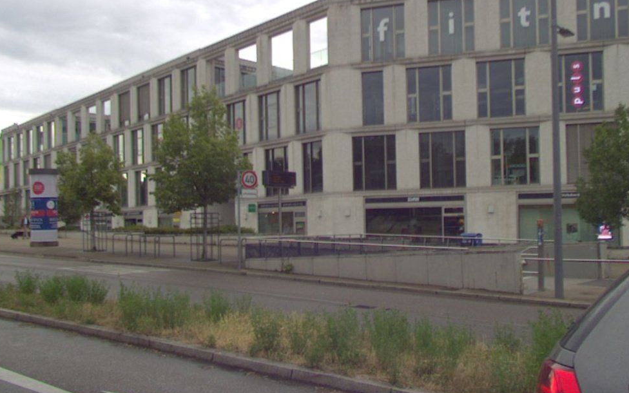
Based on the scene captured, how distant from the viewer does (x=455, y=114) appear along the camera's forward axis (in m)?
38.6

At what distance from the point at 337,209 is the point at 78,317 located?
104ft

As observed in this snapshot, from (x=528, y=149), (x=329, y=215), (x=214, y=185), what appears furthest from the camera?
(x=329, y=215)

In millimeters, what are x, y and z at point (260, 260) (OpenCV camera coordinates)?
(-1721, 2016, 20749)

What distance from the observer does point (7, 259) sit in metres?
30.0

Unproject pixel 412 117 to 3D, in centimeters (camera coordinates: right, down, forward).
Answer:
(619, -484, 4082)

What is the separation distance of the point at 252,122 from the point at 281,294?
108 feet

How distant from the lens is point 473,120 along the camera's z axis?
126ft

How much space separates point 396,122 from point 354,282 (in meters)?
23.2

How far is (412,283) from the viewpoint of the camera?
16866mm

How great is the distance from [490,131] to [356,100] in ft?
27.5

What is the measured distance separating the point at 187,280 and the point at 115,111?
5043 centimetres

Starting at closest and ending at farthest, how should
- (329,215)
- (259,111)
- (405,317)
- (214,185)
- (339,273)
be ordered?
(405,317)
(339,273)
(214,185)
(329,215)
(259,111)

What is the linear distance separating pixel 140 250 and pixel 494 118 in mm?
21552

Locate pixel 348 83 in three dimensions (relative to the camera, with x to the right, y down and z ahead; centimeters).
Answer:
(215, -693, 4059)

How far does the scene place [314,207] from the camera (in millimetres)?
41975

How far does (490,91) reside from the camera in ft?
126

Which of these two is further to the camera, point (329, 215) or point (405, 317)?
point (329, 215)

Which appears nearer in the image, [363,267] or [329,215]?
[363,267]

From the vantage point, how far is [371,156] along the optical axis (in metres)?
40.4

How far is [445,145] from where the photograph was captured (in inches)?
1538

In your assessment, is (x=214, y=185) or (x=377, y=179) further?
(x=377, y=179)

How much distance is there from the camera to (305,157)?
43.5m
